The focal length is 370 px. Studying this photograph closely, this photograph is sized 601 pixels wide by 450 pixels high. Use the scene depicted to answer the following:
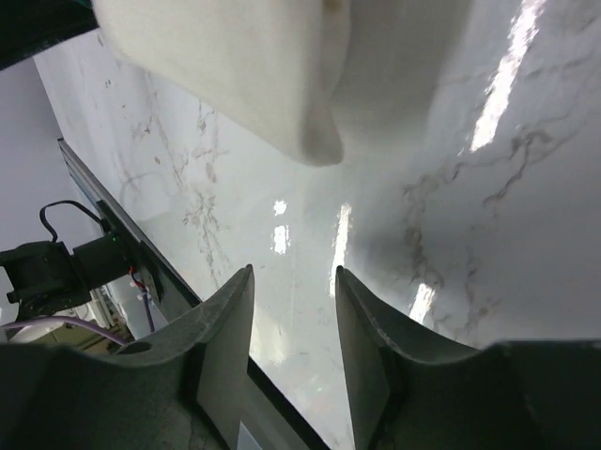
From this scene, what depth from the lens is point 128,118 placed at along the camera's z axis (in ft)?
1.028

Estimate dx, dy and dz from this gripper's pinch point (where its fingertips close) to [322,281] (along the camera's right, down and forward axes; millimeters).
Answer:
(14, 7, 34)

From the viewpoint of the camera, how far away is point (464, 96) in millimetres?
95

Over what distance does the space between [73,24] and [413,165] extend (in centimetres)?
14.6

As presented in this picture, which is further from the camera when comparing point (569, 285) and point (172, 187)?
point (172, 187)

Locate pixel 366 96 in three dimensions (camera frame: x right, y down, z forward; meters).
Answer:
(0.022, -0.042, 0.119)

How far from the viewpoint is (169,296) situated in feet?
1.475

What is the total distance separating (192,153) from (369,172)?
0.149 m

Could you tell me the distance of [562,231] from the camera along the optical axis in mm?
90

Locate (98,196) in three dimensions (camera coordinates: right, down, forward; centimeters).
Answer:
(-31.6, -4.6, 57.4)

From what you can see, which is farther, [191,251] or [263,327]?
[191,251]

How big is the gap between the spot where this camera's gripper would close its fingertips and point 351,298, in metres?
0.044

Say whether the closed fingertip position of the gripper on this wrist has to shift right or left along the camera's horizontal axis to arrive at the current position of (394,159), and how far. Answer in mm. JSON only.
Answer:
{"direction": "right", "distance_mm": 33}

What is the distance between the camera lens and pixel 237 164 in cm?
20.1

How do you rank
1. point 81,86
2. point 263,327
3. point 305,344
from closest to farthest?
point 305,344 → point 263,327 → point 81,86

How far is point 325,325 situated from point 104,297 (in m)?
1.410

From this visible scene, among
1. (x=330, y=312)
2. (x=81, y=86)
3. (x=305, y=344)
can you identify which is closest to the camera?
(x=330, y=312)

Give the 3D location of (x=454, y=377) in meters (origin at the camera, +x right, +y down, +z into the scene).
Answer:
(0.018, 0.018, 0.043)

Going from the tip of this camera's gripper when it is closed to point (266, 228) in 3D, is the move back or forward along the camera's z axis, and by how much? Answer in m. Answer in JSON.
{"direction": "forward", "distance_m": 0.056}

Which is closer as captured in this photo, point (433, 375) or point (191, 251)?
point (433, 375)

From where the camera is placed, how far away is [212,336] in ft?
0.265

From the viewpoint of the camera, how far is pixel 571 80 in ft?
0.255

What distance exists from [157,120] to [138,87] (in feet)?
0.097

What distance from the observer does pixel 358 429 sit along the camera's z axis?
97 millimetres

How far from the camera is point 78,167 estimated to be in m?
0.620

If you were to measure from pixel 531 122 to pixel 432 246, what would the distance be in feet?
0.162

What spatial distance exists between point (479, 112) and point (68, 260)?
506 millimetres
